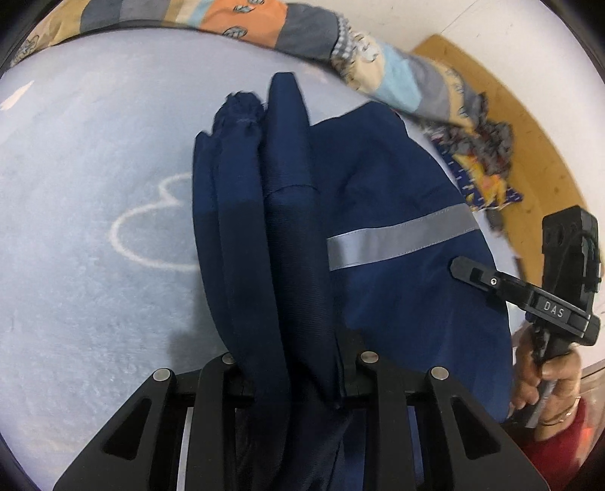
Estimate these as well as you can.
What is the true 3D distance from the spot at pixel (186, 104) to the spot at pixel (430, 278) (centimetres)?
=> 27.1
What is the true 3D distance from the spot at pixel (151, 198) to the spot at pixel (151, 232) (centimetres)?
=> 2.5
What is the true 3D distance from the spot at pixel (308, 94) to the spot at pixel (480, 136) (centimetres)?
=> 60.9
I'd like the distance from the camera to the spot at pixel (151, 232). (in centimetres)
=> 12.0
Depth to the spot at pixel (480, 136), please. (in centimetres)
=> 51.2
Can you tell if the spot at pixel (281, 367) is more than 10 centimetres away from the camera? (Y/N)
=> N
